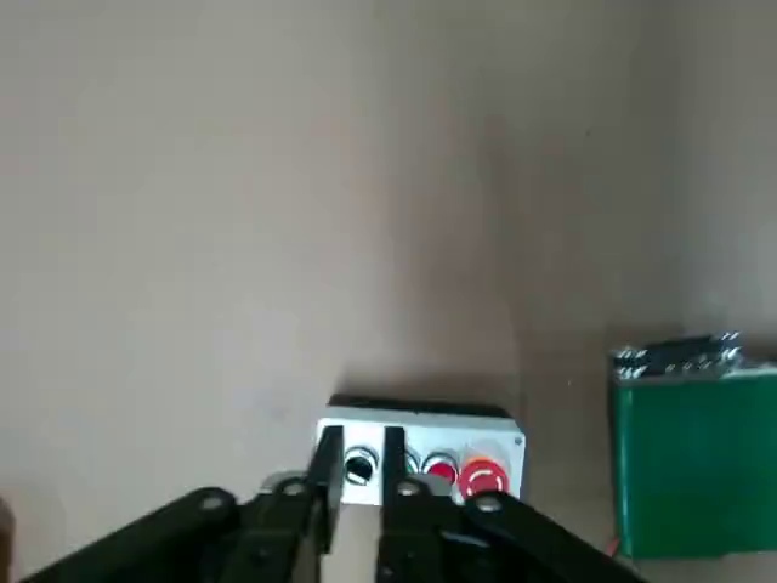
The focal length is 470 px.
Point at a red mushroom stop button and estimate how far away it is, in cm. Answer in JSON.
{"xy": [483, 474], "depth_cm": 36.6}
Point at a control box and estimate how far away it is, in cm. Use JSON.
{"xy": [470, 446], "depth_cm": 38.4}
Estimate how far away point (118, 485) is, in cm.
45.6
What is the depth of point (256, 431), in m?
0.451
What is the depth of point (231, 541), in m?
0.083
